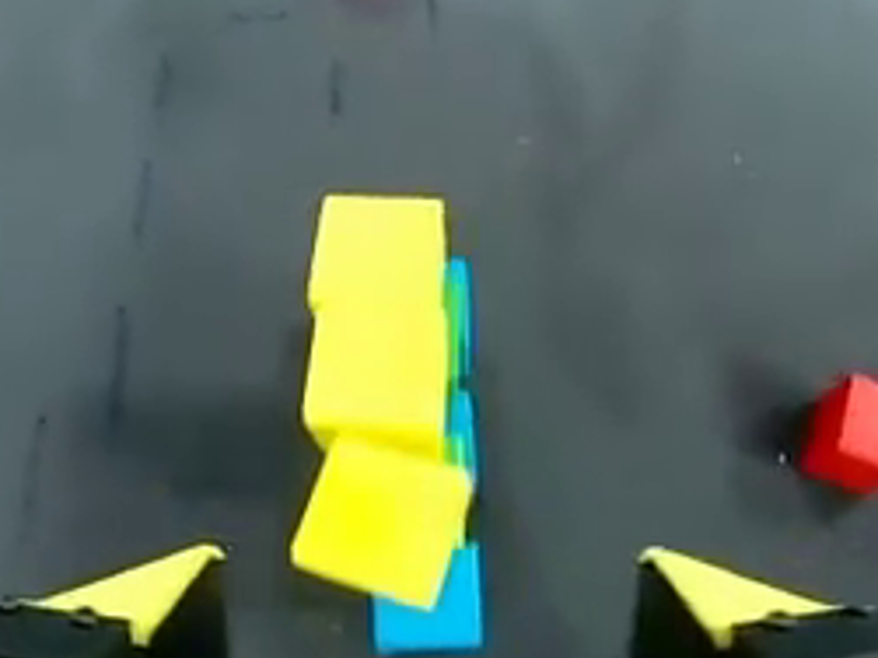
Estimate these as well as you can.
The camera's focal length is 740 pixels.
Operator: Is a leftward move in the image the correct choice for getting from the bright yellow cube seen at column 376, row 383 to the red cube seen at column 865, row 425?
Robot: No.
Operator: Which side of the bright yellow cube seen at column 376, row 383 is the midpoint between the red cube seen at column 865, row 425 and the bright yellow cube seen at column 376, row 383, left or right?
Robot: Right.
